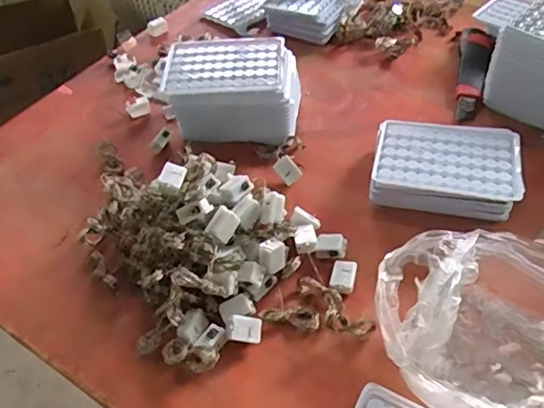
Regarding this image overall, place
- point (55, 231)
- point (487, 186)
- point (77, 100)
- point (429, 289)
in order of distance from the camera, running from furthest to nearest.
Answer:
1. point (77, 100)
2. point (55, 231)
3. point (487, 186)
4. point (429, 289)

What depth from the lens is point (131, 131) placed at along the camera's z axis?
1.994ft

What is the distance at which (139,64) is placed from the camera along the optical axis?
689 millimetres

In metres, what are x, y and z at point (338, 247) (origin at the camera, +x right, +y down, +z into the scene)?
(0.060, 0.039, 0.466)

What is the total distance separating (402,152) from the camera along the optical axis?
1.644 feet

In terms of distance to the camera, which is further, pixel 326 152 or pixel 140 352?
pixel 326 152

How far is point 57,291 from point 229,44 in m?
0.327

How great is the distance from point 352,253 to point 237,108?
201 mm

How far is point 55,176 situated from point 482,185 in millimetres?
444

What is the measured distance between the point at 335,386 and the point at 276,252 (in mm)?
114

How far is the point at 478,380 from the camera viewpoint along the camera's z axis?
393mm

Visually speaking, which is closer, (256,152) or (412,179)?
(412,179)

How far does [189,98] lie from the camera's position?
0.549 m

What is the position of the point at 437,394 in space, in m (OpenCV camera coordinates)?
(0.115, 0.131, 0.357)

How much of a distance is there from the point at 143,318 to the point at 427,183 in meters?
0.278

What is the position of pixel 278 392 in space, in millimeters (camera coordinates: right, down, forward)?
(5, 144, 397)

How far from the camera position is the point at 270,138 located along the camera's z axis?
56.7 centimetres

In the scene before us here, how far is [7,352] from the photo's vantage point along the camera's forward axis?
0.988 m

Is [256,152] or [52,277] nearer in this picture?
[52,277]

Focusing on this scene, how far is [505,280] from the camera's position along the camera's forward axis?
1.483 feet

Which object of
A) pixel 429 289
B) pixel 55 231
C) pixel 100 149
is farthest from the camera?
pixel 100 149

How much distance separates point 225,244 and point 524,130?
0.368 m

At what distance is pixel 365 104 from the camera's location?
0.627 m
